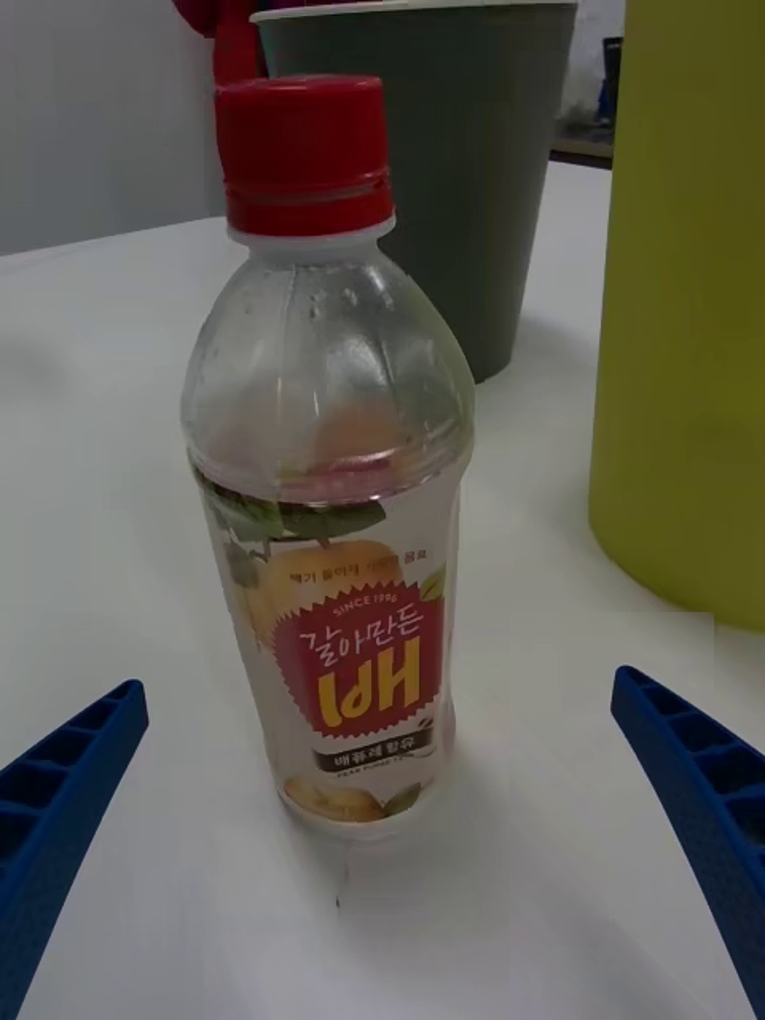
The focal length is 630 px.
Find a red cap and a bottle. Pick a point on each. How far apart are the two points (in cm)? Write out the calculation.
Red cap: at (303, 155), depth ≈ 10.1 cm
Bottle: at (333, 461), depth ≈ 12.0 cm
Offset across the image ≈ 4.8 cm
Depth offset = 12.0 − 10.1 = 1.9 cm
Distance = √(offset across the image² + depth offset²) = √(4.8² + 1.9²) = 5.2 cm
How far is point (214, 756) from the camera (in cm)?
22.6
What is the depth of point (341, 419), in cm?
11.8
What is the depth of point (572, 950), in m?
0.18
